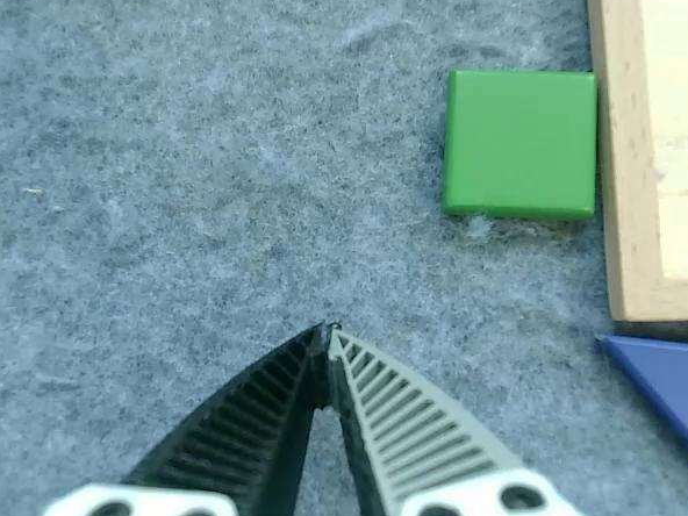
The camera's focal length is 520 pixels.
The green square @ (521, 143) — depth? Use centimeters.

Measured from the camera, the green square @ (521, 143) is 12.3 centimeters away.

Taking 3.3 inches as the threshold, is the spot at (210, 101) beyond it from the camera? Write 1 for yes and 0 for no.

1

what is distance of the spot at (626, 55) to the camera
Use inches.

Measured from the camera, the spot at (626, 55) is 4.9 inches away.

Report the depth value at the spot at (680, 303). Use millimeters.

The z-distance from the camera to the spot at (680, 303) is 118 millimeters.

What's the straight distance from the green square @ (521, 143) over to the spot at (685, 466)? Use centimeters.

Taking depth into account, the green square @ (521, 143) and the spot at (685, 466) are 8.5 centimeters apart.

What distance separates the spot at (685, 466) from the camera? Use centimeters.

Seen from the camera, the spot at (685, 466) lies at a depth of 12.1 centimeters.

